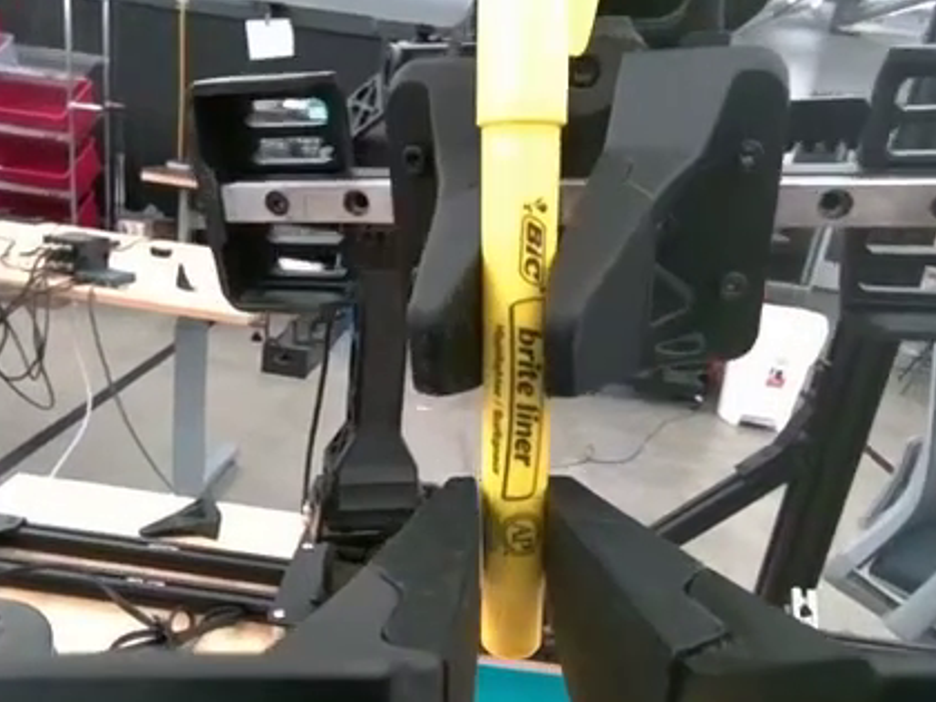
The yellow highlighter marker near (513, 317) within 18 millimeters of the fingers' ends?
No
